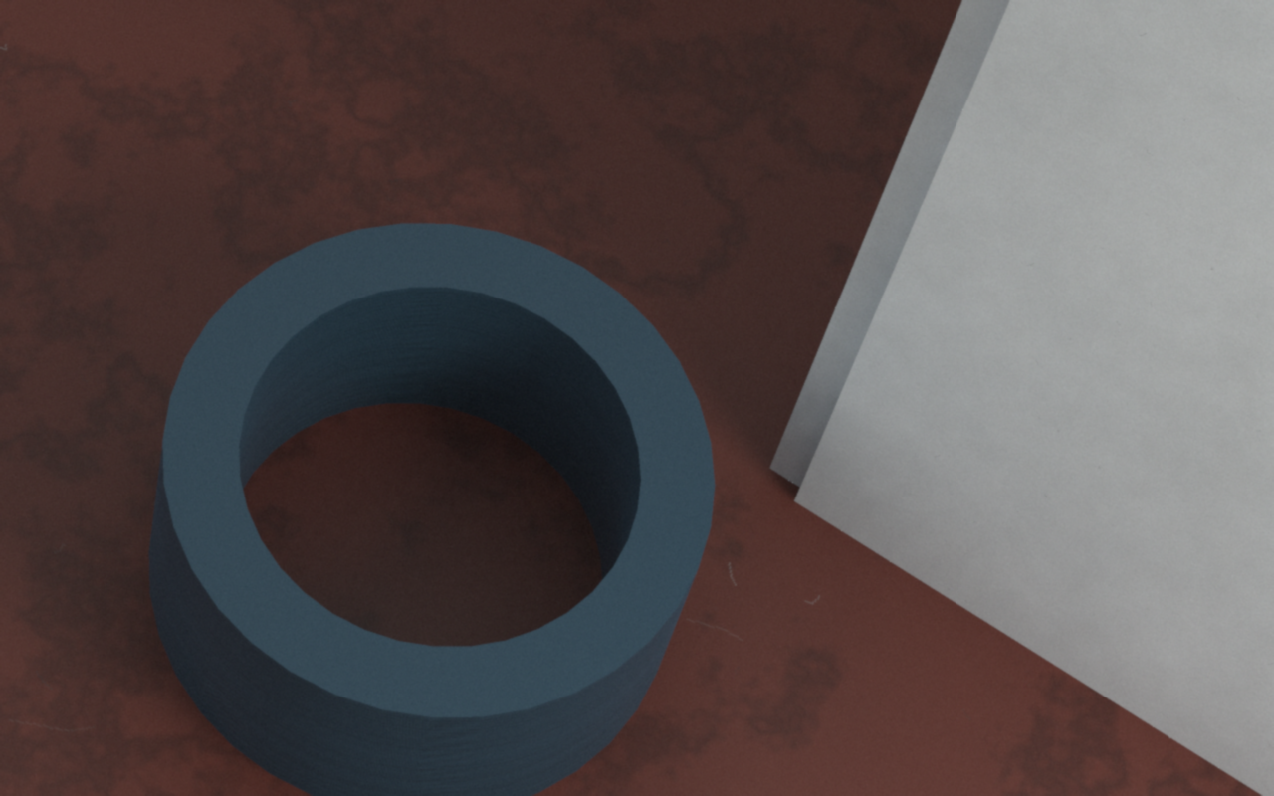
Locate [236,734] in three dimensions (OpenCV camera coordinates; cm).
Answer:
(-7.7, 6.4, 77.8)

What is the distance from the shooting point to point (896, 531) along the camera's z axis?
81.5 cm

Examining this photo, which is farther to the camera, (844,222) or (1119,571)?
(844,222)

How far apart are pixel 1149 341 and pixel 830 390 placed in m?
0.094

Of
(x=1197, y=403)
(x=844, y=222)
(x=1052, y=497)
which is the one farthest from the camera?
(x=844, y=222)

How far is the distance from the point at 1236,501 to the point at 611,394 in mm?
123

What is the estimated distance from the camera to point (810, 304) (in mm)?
851

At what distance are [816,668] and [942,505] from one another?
0.043 meters

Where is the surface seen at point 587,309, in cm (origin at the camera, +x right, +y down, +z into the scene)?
(-1.0, -1.7, 78.6)

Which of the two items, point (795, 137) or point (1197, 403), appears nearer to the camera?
point (1197, 403)

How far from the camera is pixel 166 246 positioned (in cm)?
83.3

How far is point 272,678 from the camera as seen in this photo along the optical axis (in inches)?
29.45

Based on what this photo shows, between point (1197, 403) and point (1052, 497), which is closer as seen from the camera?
point (1197, 403)

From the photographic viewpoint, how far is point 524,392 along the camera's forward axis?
810 millimetres

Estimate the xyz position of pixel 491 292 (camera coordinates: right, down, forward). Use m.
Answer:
(-0.028, -0.020, 0.785)

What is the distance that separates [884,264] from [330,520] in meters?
0.131

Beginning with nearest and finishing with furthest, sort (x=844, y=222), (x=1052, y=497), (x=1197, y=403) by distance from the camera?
(x=1197, y=403), (x=1052, y=497), (x=844, y=222)

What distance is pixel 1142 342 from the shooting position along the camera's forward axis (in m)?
0.720

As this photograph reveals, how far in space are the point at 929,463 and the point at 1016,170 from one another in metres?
0.102

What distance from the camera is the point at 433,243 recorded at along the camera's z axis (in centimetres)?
78.8

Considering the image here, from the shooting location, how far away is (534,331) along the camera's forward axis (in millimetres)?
789

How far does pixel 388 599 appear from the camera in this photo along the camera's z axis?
2.637 ft

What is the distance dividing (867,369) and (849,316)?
0.011m
